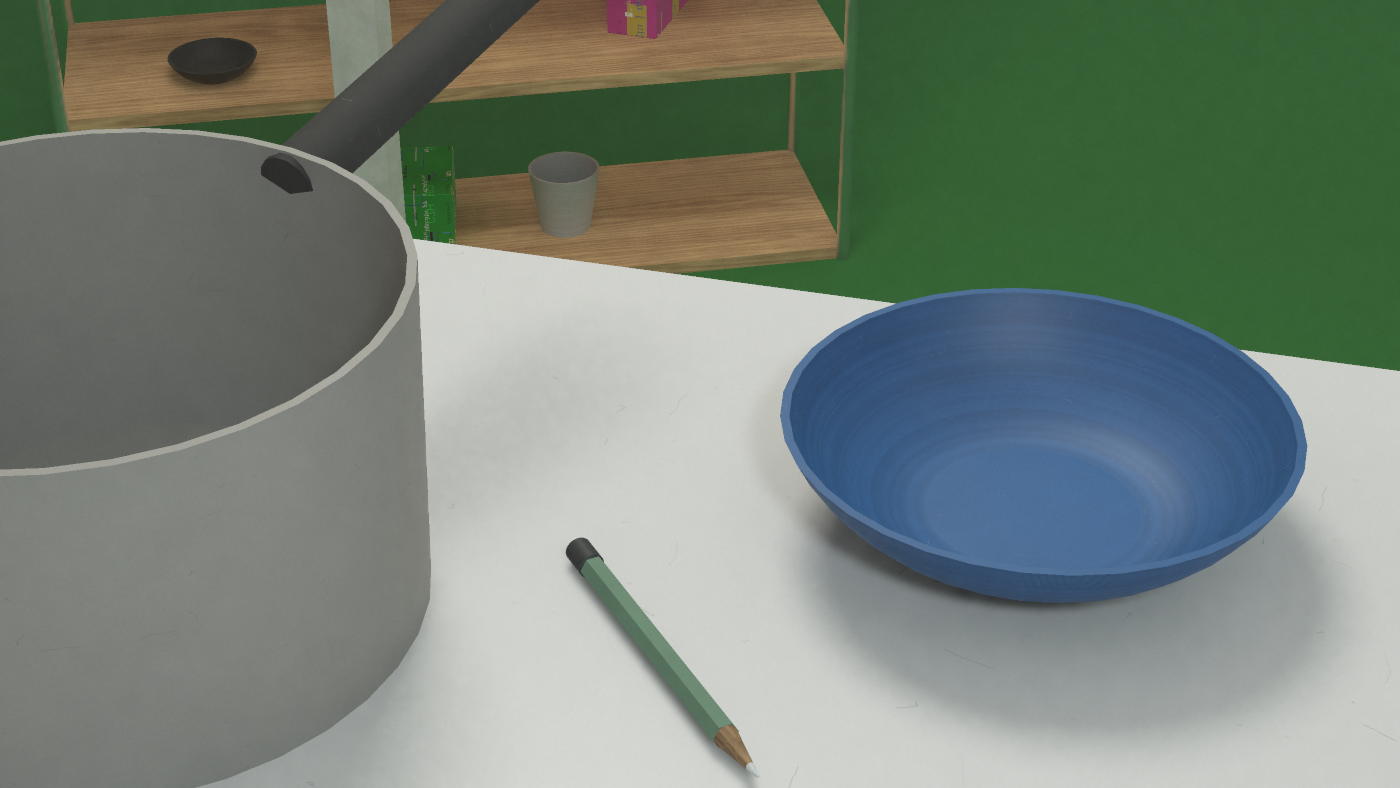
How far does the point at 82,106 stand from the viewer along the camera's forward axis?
2.528 m

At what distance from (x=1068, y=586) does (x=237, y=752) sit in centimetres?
24.5

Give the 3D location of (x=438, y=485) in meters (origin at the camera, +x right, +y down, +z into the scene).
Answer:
(-0.089, 0.031, 0.786)

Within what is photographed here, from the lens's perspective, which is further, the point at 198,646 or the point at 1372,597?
the point at 1372,597

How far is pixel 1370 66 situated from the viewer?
3246 millimetres

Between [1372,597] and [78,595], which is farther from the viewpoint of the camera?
[1372,597]

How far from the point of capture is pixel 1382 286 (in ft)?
8.948

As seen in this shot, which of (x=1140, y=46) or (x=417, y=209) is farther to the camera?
(x=1140, y=46)

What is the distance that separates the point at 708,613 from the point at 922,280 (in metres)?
2.037

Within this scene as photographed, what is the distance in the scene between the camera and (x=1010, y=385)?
2.669 ft

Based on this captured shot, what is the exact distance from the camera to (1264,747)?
2.214 feet

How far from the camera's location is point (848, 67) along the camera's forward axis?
2642 mm

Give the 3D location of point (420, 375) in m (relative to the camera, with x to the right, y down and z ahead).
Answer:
(-0.083, -0.006, 0.693)

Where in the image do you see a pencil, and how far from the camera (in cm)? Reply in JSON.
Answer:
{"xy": [659, 651], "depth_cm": 69.9}

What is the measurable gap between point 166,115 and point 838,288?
788mm

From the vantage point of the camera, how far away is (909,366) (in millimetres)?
808

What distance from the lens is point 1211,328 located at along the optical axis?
8.682 feet

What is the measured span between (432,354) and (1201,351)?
0.911ft
